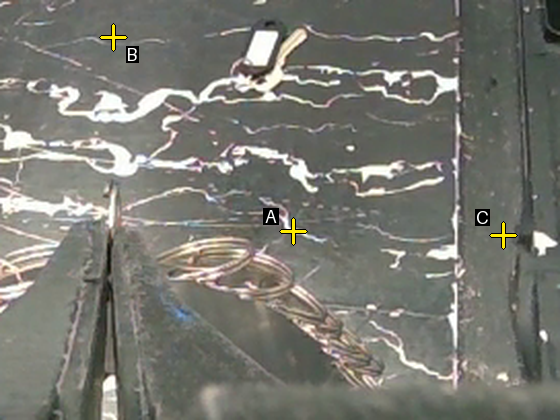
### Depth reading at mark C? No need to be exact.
42 cm

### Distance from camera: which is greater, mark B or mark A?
mark B

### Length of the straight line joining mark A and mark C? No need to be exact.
10 cm

